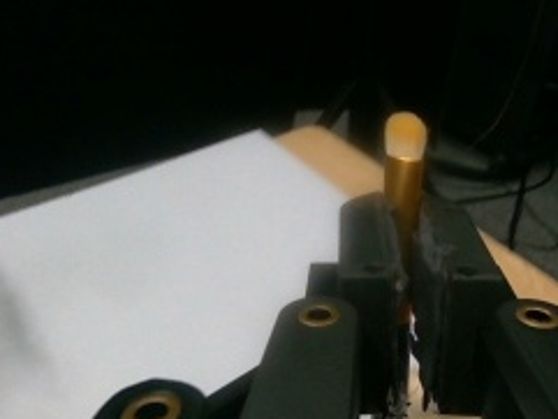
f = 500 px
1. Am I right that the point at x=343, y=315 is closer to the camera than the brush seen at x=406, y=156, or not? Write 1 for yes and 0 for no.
1
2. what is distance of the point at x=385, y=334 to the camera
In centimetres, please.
7.7
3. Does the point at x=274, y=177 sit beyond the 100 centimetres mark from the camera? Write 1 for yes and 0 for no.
0
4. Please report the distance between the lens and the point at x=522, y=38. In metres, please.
1.349
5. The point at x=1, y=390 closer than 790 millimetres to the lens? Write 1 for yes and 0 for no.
1
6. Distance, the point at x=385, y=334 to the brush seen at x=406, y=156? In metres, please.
0.033
